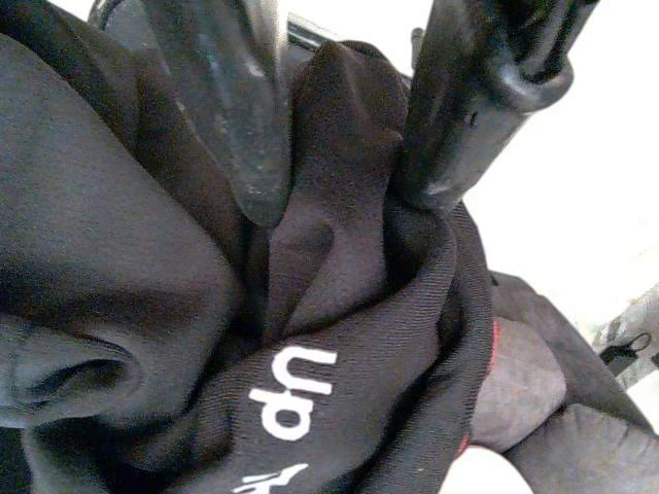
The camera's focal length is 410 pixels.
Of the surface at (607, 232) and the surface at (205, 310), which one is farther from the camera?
surface at (607, 232)
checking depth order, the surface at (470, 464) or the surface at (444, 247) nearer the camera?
surface at (444, 247)
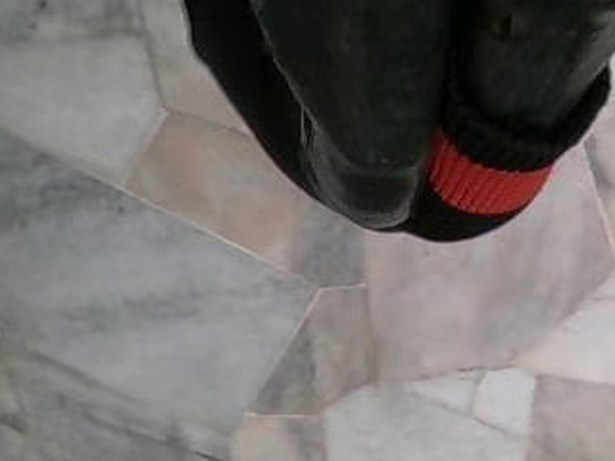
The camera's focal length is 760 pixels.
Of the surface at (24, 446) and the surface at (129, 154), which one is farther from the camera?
surface at (24, 446)
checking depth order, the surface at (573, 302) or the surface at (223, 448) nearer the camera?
surface at (573, 302)
